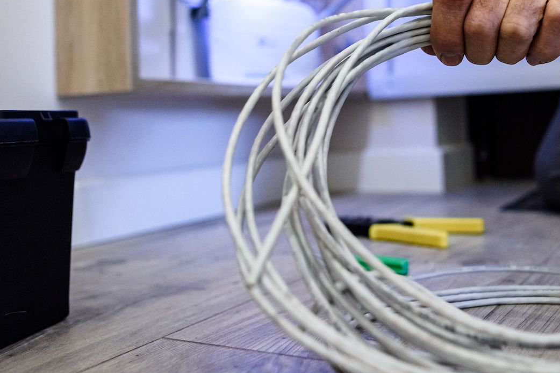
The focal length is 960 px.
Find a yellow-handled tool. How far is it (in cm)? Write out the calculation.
Position in the image: (448, 223)
Edge pixels: (403, 220), (483, 226)
Size in pixels = sqrt((483 - 403)**2 + (226 - 220)**2) = 80 px
Physical size ~ 10.8 cm
Distance from the camera = focal length * physical size / size in pixels = 960 * 10.8 / 80 = 129.6 cm
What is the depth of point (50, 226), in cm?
92.9
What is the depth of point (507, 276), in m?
1.048
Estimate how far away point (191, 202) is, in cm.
151.1
